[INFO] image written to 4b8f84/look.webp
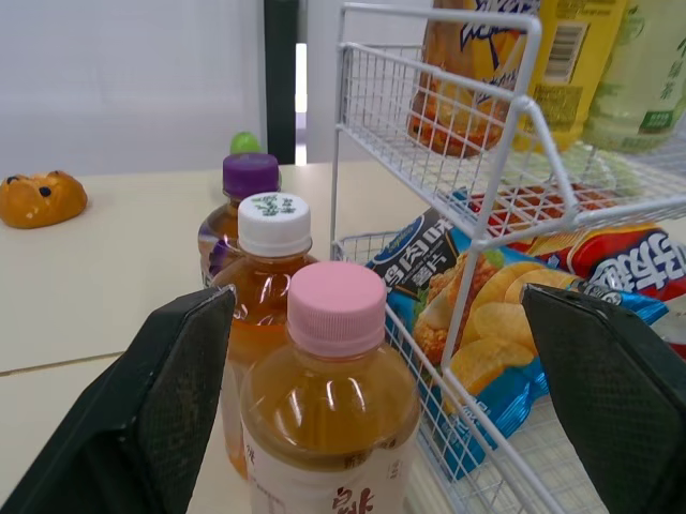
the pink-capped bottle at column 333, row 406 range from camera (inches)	4.9
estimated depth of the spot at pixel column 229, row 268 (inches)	7.2
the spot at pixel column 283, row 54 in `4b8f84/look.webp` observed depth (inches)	28.8
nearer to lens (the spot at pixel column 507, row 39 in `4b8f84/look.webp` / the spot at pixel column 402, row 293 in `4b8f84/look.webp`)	spot at pixel column 507, row 39 in `4b8f84/look.webp`
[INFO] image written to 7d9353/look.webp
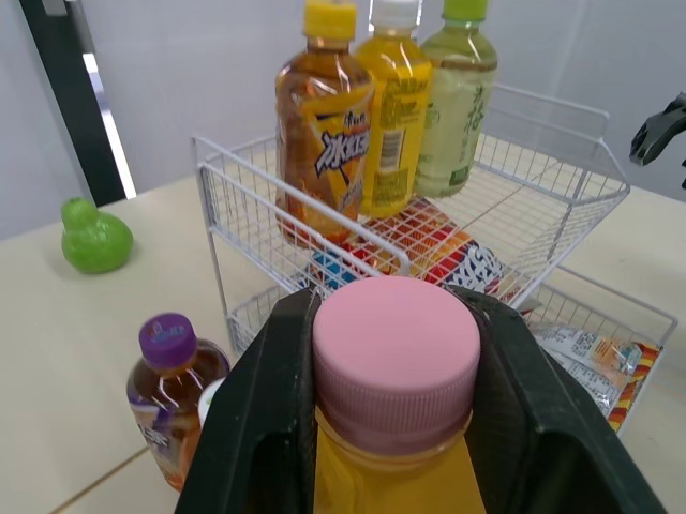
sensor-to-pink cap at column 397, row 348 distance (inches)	2.9
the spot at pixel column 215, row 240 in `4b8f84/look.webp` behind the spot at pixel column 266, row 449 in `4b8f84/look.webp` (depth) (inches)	3.9
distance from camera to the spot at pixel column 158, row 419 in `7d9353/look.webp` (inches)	9.6
